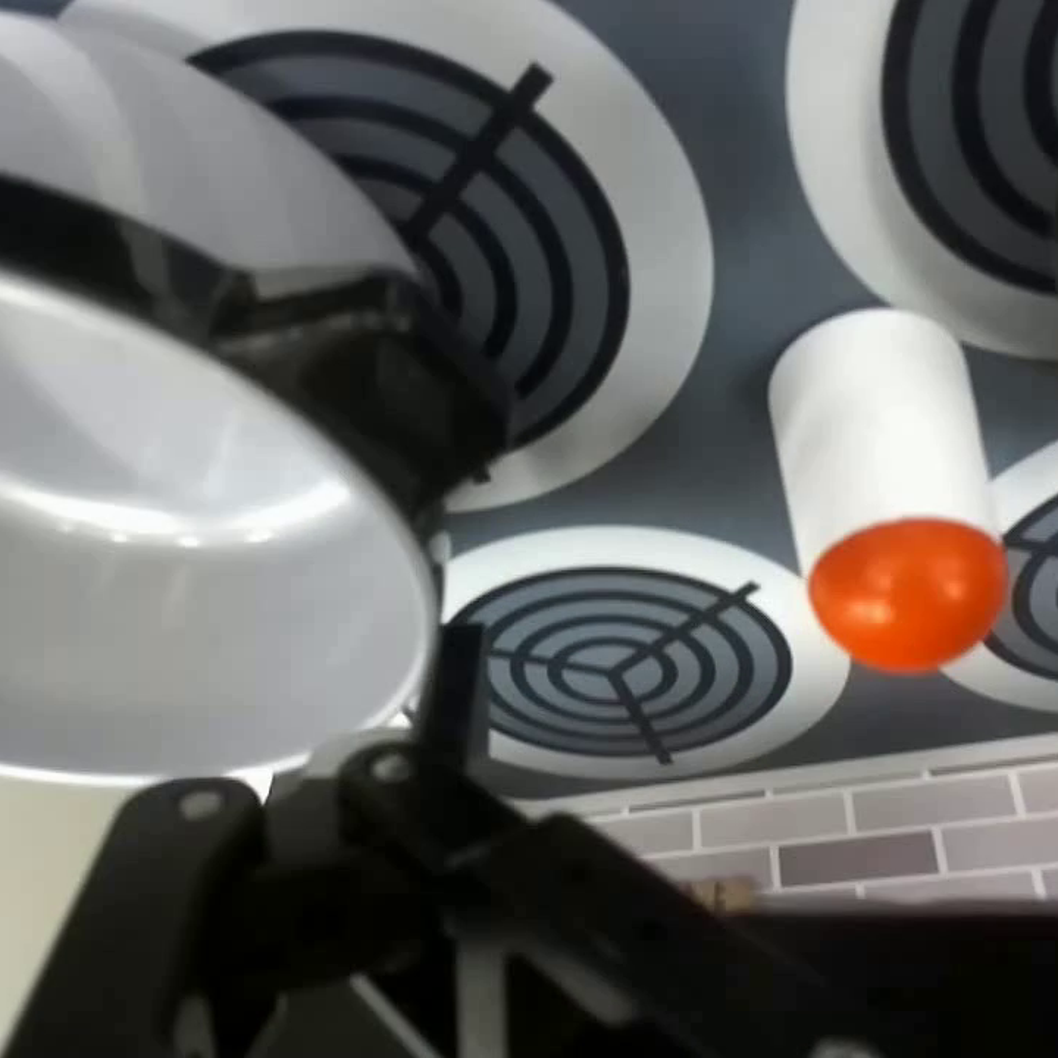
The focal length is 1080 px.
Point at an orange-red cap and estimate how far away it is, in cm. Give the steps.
Pixel: (907, 588)
Opposite edges: (810, 595), (1005, 595)
Size in the image = 1005 − 810 = 195 px
Real size ≈ 2.9 cm
Depth = focal length × real size / size in the image = 1080 × 2.9 / 195 = 16.1 cm
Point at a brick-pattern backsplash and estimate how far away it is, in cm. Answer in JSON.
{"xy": [894, 836], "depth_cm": 29.7}
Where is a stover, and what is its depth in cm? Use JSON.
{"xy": [747, 279], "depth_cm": 18.1}
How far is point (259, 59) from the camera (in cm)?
15.4
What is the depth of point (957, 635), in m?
0.162
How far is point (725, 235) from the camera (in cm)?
17.4
